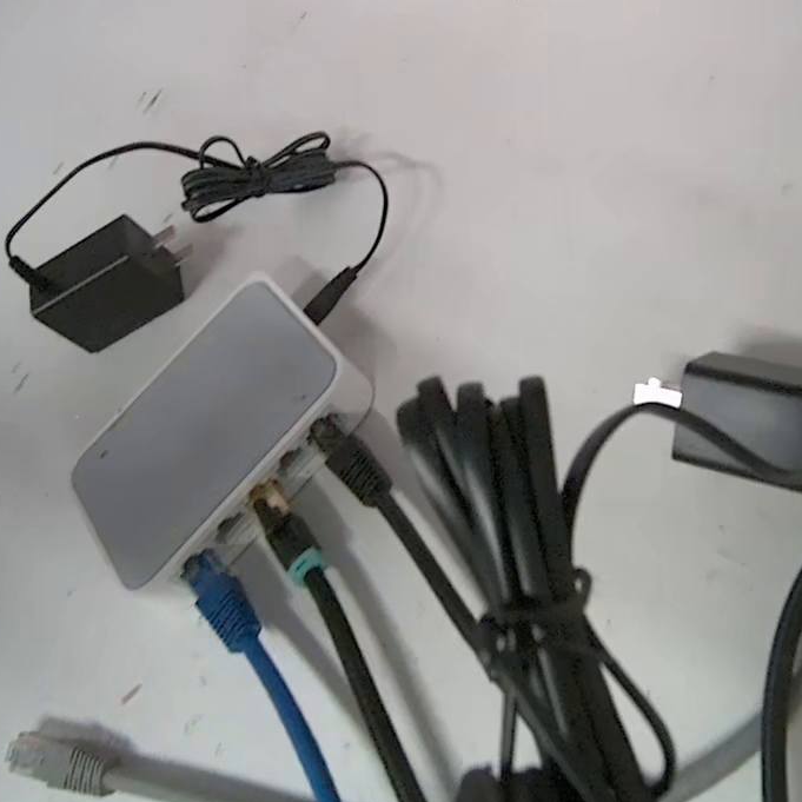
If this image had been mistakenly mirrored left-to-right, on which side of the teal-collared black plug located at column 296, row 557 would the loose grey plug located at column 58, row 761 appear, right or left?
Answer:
right
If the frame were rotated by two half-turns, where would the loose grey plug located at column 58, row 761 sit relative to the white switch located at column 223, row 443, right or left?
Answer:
left
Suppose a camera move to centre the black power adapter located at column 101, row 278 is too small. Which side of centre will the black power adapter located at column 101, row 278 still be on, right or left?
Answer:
left
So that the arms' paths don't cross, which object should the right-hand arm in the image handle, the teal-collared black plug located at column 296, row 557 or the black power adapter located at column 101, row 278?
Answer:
the teal-collared black plug
